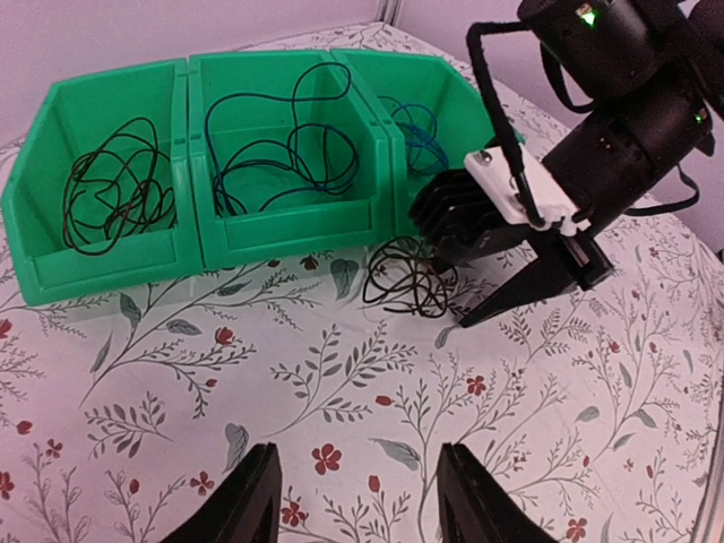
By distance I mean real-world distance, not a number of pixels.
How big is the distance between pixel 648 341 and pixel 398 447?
0.258m

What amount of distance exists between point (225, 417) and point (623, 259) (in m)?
0.389

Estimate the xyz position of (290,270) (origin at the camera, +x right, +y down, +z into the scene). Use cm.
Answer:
(-4.6, 0.3, 25.7)

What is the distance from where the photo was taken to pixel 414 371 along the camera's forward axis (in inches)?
9.06

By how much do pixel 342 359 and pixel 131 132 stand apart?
25.7 centimetres

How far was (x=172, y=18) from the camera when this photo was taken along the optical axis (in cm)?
37.3

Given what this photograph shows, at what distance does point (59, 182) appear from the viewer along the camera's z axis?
8.82 inches

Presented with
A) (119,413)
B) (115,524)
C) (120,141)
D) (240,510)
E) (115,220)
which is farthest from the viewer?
(120,141)

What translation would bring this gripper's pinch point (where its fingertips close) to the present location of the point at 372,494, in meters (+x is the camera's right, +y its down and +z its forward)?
(0.007, 0.071, 0.089)

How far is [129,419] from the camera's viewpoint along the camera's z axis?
17.8 cm

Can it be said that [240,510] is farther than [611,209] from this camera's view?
No

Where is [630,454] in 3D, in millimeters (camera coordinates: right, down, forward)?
(202, 139, 214)

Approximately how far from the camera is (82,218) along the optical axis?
242 millimetres

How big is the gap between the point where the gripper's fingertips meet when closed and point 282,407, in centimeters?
12.0

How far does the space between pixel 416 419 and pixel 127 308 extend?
193mm

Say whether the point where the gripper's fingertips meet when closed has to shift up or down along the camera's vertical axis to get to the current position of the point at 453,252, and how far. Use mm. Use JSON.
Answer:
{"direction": "up", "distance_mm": 57}

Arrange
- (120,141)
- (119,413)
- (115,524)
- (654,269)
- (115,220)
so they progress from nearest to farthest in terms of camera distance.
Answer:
(115,524)
(119,413)
(115,220)
(120,141)
(654,269)

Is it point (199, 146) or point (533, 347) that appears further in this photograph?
point (533, 347)

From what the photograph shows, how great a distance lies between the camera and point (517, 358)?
0.248 metres

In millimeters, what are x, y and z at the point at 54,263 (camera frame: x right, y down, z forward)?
(-176, -2, 177)

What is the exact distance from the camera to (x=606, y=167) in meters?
0.171

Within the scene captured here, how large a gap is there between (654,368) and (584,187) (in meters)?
0.210

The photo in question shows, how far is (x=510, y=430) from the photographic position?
216mm

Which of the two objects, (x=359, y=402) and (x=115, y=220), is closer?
(x=359, y=402)

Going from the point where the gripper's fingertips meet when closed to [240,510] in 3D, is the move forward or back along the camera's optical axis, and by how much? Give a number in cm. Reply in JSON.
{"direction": "back", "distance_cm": 3.1}

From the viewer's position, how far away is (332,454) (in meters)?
0.192

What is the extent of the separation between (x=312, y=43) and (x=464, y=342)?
461 mm
